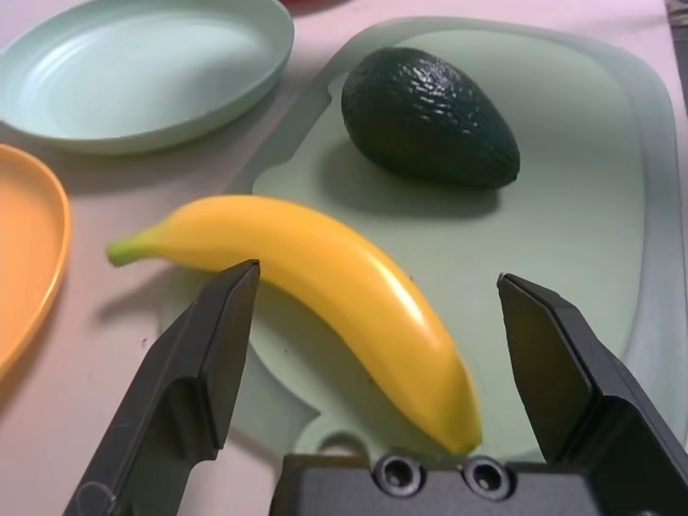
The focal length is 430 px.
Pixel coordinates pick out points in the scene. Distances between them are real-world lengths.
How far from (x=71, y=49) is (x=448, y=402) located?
1.206 feet

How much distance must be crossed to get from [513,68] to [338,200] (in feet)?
0.568

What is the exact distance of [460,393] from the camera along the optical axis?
5.49 inches

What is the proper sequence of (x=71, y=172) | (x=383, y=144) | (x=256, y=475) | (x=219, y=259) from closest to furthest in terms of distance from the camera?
(x=256, y=475) → (x=219, y=259) → (x=383, y=144) → (x=71, y=172)

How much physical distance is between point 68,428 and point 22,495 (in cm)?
2.3

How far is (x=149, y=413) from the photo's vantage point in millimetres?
71

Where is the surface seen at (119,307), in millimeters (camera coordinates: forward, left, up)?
(194, 103, -22)

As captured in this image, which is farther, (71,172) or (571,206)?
(71,172)

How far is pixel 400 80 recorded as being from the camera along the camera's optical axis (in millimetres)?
204

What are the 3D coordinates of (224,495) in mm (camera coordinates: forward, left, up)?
(145, 41, -81)

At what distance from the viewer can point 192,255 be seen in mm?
179

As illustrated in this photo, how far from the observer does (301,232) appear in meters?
0.169

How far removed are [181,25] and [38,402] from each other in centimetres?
31.1

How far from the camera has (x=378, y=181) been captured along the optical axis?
23.4 cm

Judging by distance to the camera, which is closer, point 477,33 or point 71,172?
point 71,172

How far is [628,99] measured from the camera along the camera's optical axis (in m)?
0.266

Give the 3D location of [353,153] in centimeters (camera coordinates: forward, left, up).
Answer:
(24.9, -0.6, 6.3)

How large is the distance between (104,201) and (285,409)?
0.163 metres

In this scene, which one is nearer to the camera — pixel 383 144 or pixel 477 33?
pixel 383 144

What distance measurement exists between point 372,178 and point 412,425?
13.3cm

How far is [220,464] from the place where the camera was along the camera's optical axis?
0.151 m

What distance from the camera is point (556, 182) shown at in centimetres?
22.6

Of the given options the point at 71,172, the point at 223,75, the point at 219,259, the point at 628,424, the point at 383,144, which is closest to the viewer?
the point at 628,424
